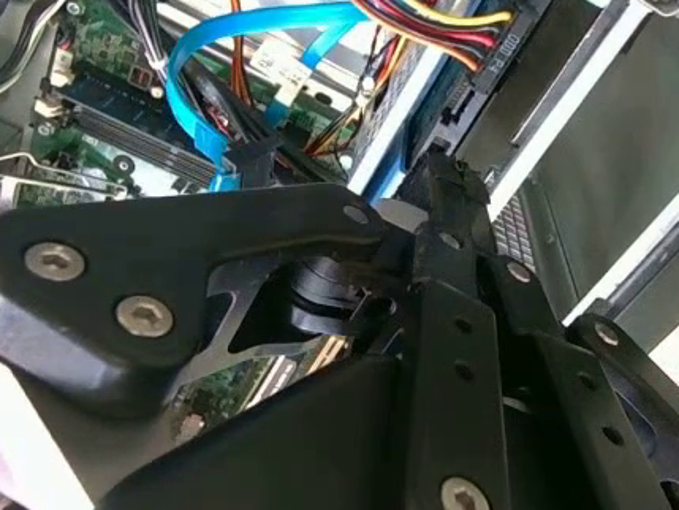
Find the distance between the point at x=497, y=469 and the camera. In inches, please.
The point at x=497, y=469 appears at a camera distance of 2.7 in.

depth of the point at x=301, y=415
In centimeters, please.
The distance between the lens and the point at x=301, y=415 is 7.4 cm.

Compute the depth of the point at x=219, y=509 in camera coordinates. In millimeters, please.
Measured from the camera, the point at x=219, y=509 is 60 mm away.

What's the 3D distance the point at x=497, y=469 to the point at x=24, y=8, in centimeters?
In the real scene, the point at x=497, y=469 and the point at x=24, y=8 are separated by 33.9 cm, point to point.

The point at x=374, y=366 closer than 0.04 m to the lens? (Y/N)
N

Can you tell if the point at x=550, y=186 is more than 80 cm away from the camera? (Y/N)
N

